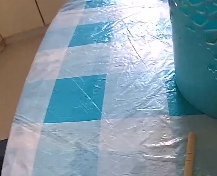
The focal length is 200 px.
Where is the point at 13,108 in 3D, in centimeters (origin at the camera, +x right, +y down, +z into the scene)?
(-45.5, 7.3, 85.5)

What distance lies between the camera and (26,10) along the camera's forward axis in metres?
1.110

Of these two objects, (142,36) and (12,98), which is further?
(12,98)

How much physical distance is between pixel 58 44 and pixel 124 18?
9.9 centimetres

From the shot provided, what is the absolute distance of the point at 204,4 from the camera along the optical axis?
8.8 centimetres

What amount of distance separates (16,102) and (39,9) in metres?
0.598

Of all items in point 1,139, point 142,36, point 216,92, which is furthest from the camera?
point 1,139

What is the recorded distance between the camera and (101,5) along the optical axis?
317mm

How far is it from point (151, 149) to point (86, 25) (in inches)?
8.25

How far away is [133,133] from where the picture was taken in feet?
0.483

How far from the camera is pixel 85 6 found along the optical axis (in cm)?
32.9

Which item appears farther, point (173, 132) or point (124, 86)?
point (124, 86)

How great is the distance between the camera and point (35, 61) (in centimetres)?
24.5

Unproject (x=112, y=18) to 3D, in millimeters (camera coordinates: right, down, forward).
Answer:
(3, -102, 279)

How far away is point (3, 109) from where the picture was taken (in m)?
0.869

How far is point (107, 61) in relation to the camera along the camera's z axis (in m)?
0.213

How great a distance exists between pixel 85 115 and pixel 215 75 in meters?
0.109

